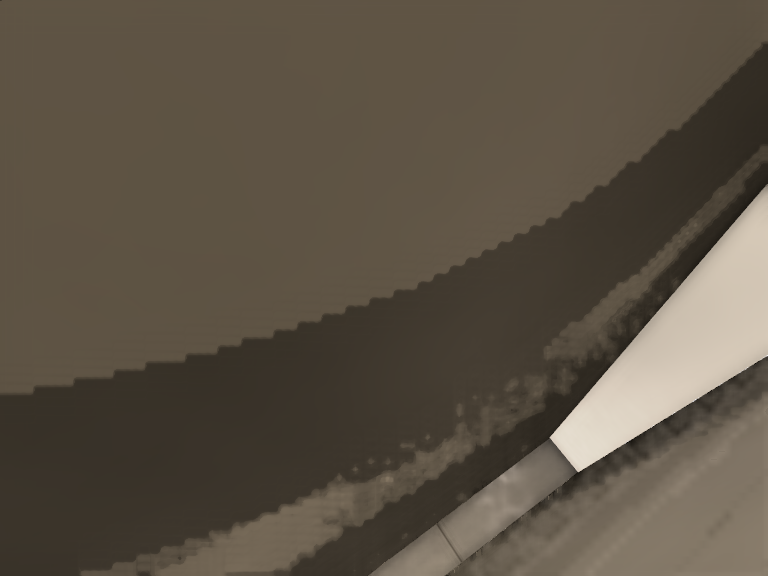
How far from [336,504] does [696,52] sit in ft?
1.398

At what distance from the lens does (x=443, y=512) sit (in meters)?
1.434

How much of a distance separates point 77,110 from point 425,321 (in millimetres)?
189

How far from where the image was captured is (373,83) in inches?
4.77

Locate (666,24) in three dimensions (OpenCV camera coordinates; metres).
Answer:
(0.095, -0.089, 0.177)

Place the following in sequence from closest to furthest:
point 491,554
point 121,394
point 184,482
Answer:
1. point 121,394
2. point 184,482
3. point 491,554

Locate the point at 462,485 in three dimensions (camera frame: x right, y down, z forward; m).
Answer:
(0.168, 0.422, 1.123)

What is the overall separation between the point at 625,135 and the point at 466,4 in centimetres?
13.8

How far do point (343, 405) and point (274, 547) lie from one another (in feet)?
0.828

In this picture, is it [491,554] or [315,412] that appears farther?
[491,554]

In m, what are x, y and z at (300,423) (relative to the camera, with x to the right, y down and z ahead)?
(-0.042, 0.068, 0.262)

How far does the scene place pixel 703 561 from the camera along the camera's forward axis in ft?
0.504

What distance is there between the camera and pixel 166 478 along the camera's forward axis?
21.9 cm

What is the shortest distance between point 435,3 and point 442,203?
0.074 meters

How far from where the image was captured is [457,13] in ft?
0.394

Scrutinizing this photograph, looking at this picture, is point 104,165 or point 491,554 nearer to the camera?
point 104,165

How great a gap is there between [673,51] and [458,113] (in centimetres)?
10.6

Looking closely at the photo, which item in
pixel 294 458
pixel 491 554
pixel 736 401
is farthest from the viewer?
pixel 491 554

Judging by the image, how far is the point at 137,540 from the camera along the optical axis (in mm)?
253

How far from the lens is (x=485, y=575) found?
61.9 centimetres

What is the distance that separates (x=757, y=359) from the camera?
669 mm

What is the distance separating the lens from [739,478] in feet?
0.690

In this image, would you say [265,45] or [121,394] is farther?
[121,394]
